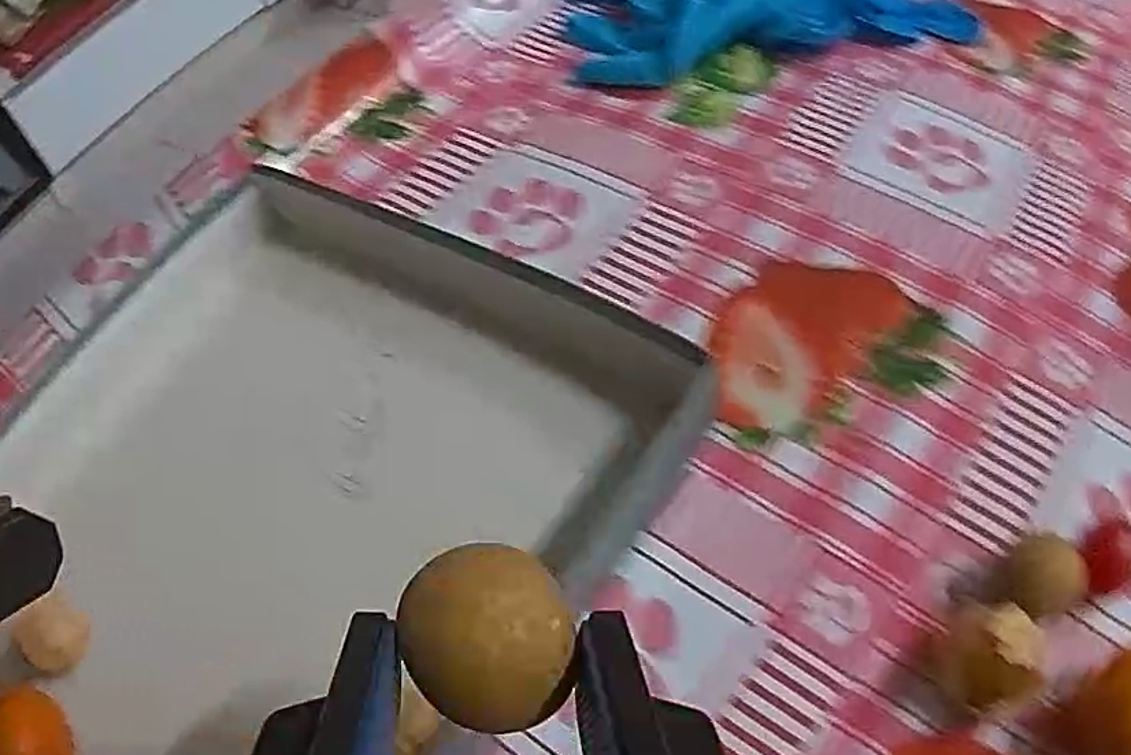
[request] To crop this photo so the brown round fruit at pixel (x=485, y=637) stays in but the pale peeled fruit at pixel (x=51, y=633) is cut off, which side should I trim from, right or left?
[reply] Left.
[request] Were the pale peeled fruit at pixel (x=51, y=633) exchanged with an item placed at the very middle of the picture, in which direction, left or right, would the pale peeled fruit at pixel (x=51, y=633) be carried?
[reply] Right.
